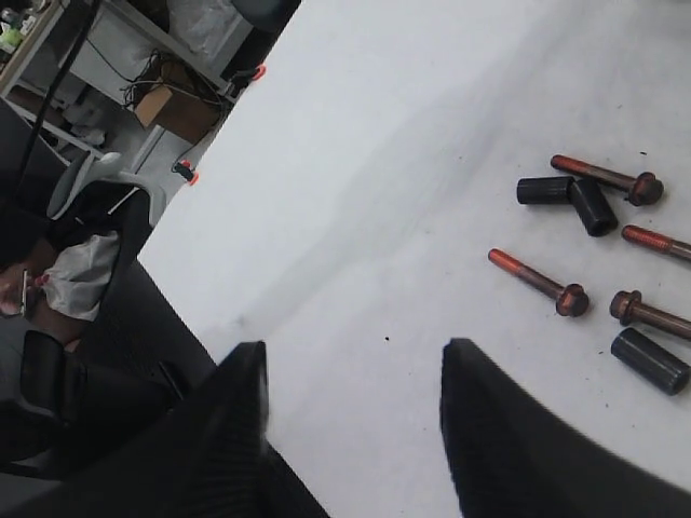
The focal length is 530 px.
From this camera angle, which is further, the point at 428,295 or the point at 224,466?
the point at 428,295

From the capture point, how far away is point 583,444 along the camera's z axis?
73mm

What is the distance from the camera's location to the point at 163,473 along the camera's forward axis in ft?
0.216

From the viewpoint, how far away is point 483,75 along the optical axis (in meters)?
0.449

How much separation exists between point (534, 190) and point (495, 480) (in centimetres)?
29.2

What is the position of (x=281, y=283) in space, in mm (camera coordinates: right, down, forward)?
(-65, 45, 496)

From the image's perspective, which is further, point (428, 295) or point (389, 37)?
point (389, 37)

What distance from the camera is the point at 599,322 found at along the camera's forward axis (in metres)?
0.300

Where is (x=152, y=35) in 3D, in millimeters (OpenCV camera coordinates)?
(-871, -881, 2341)

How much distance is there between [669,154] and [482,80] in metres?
0.173

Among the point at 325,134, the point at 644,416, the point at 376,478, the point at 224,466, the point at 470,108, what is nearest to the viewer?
the point at 224,466

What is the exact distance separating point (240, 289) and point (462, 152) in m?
0.260

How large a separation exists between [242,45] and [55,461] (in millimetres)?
2503

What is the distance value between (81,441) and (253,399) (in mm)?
421

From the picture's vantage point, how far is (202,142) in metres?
2.544

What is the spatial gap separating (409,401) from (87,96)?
144.49 inches

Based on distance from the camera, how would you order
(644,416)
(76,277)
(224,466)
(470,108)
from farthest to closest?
(76,277)
(470,108)
(644,416)
(224,466)

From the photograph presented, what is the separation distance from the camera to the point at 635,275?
0.981 feet

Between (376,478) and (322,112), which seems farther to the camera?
(322,112)

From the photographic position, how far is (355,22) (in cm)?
62.1

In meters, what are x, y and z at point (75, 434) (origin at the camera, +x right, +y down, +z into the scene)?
(-0.224, 0.162, 0.432)

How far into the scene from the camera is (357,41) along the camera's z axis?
601mm

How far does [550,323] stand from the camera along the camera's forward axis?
318mm
